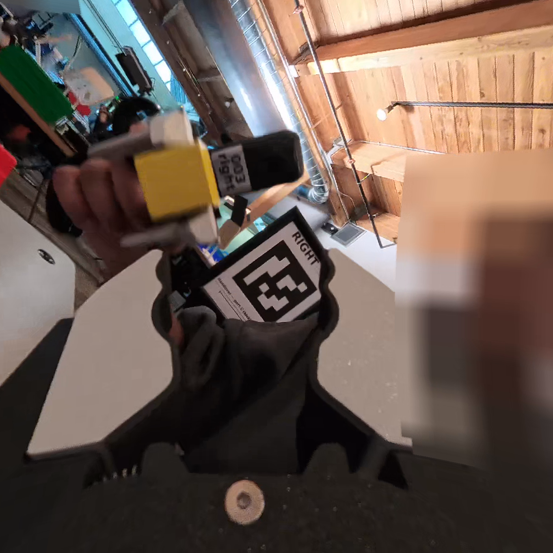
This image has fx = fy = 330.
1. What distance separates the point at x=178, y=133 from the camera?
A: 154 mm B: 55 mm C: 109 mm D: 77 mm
A: 154 mm
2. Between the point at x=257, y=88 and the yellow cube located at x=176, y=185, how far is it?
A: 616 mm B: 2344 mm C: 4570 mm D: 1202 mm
C: 4570 mm
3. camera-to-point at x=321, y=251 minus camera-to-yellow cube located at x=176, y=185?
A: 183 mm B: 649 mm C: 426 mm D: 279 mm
B: 649 mm
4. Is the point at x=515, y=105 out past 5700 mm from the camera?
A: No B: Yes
A: No
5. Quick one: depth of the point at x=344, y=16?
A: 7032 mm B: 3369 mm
B: 3369 mm
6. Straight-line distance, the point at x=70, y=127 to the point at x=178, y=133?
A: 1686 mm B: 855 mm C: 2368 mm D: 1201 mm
A: 1686 mm
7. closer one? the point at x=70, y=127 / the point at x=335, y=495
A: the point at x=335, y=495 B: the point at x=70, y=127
A: the point at x=335, y=495
